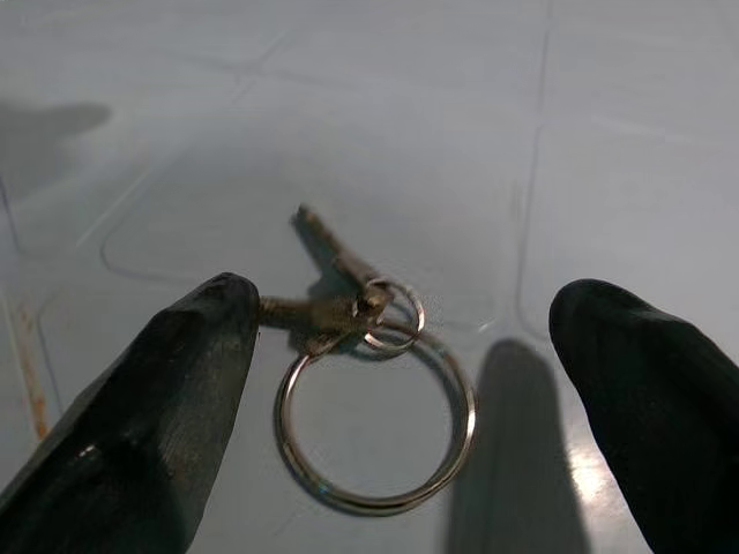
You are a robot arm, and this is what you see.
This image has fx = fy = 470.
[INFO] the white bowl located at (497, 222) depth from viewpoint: not found
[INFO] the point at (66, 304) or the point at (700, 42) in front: the point at (66, 304)
